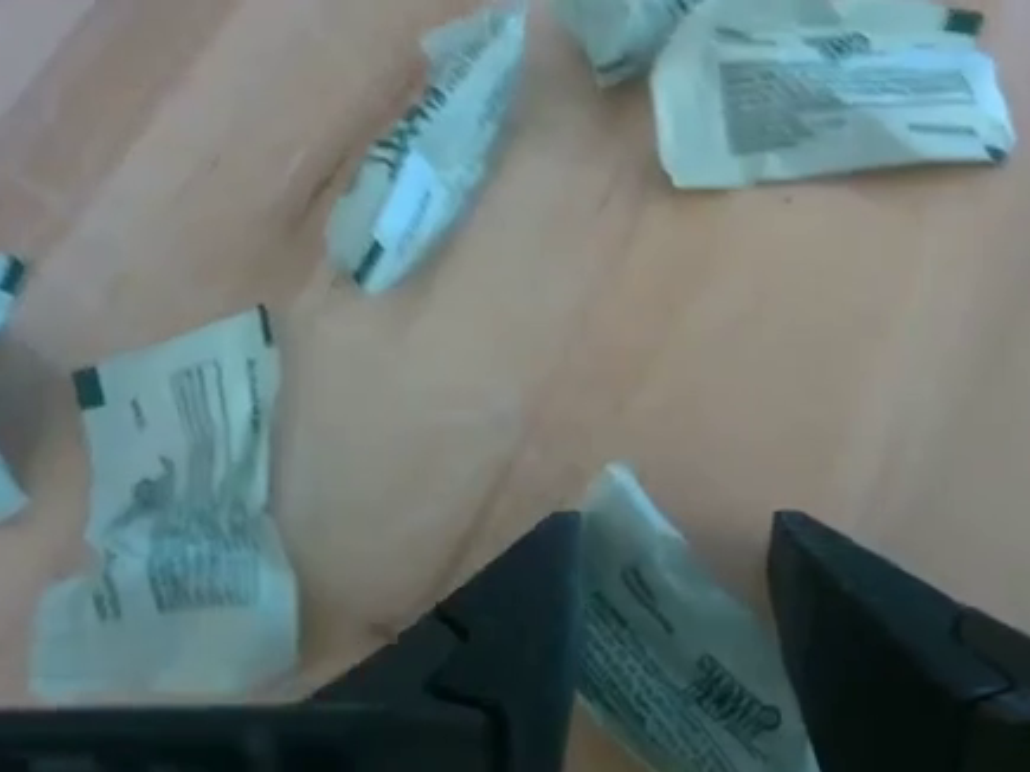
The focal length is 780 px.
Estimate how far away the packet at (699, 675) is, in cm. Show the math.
True span: about 2.5 cm
Opposite edges: (614, 734), (773, 626)
Span in pixels = sqrt((773 - 614)^2 + (734 - 626)^2) = 192 px
Distance = focal length * true span / span in pixels = 780 * 2.5 / 192 = 10.2 cm
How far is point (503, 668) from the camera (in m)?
0.063
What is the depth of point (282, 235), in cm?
13.0
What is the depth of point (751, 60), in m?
0.126
